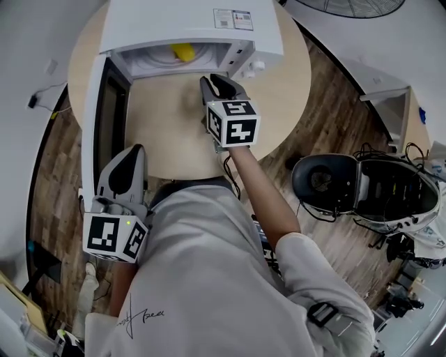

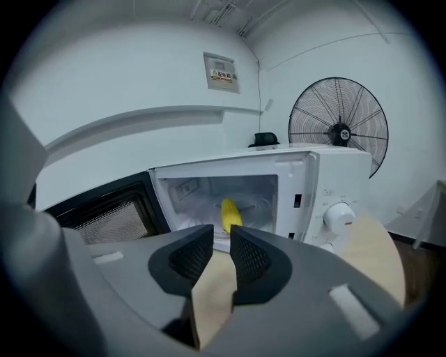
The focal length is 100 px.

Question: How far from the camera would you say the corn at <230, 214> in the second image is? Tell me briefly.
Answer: The depth is 26.3 cm.

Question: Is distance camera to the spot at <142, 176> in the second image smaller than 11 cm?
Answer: No.

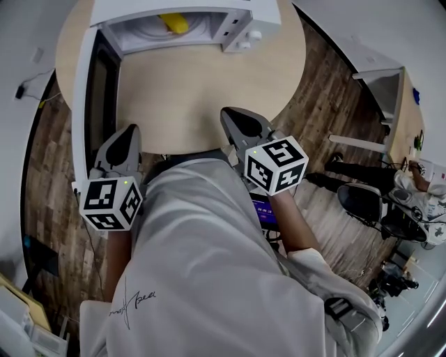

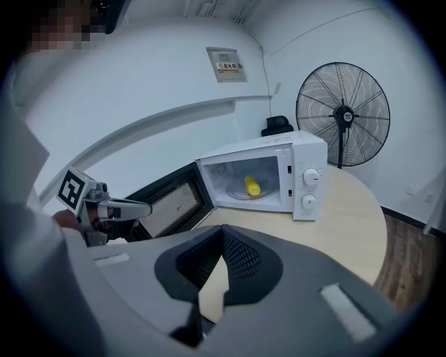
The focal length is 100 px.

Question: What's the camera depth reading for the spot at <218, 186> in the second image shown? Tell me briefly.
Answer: I'd say 52.4 cm.

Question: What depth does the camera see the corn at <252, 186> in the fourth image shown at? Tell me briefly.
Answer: Maybe 40.1 cm.

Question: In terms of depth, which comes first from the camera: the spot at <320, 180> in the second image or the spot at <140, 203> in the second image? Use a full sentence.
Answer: The spot at <320, 180> in the second image is the nearer one.

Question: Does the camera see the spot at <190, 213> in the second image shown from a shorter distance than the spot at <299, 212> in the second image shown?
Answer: No.

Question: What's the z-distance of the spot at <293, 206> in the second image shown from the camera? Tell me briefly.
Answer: I'd say 14.4 cm.

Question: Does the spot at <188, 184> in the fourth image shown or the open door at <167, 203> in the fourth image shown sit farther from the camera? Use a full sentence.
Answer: The spot at <188, 184> in the fourth image shown is farther.

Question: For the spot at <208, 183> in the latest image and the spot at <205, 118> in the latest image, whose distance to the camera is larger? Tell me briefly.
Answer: I think the spot at <205, 118> in the latest image.

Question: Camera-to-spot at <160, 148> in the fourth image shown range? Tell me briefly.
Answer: Its depth is about 102.6 cm.

